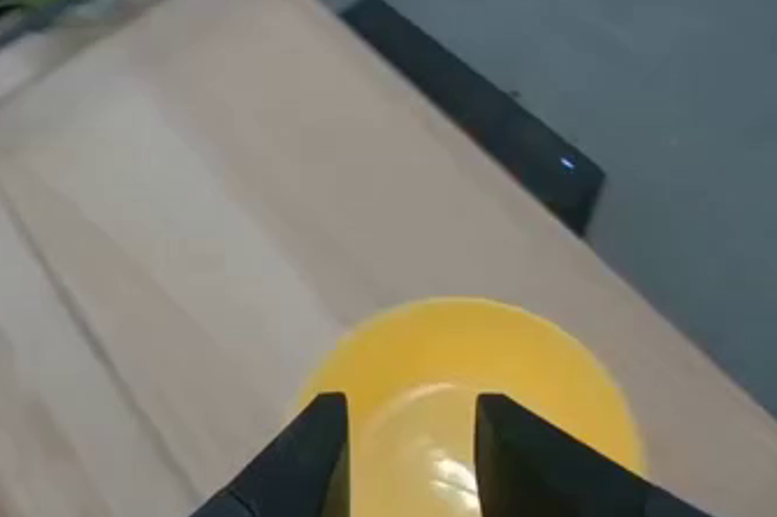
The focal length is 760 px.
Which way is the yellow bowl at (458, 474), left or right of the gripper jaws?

right

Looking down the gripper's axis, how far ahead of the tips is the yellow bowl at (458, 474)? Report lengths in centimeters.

around 14.5cm

